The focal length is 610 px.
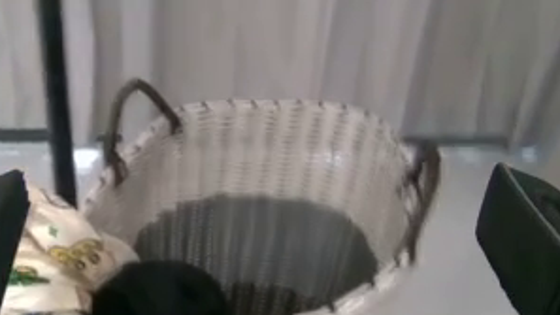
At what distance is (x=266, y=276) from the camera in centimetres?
93.3

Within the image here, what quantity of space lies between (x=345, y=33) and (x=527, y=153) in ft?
2.138

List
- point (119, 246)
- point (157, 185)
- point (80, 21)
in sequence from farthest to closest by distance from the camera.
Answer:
point (80, 21) → point (157, 185) → point (119, 246)

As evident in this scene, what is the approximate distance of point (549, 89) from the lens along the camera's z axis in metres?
1.718

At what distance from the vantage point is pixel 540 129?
1763mm

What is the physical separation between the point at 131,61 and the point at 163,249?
2.184 ft

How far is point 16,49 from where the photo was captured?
1.398 metres

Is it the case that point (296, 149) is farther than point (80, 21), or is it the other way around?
point (80, 21)

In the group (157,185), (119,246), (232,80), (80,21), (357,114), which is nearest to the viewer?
(119,246)

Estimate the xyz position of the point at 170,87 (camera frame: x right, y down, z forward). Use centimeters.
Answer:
(-26.6, -16.7, 147.2)

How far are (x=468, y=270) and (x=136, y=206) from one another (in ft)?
2.684

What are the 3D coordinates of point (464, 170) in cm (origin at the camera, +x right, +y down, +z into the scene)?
(46.1, 3.7, 161.0)

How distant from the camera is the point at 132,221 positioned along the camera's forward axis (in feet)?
2.320

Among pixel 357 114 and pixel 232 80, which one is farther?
pixel 232 80

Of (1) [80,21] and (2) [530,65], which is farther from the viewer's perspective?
(2) [530,65]

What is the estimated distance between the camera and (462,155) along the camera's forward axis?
166.5 cm

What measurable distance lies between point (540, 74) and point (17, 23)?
51.98 inches

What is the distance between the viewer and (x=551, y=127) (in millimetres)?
1740

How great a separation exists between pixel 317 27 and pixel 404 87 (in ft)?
0.916

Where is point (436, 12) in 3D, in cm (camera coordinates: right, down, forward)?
(37.2, -34.8, 155.7)

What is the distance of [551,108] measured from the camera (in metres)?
1.731

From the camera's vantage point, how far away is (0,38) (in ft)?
4.529

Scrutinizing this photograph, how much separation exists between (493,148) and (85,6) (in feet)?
3.774
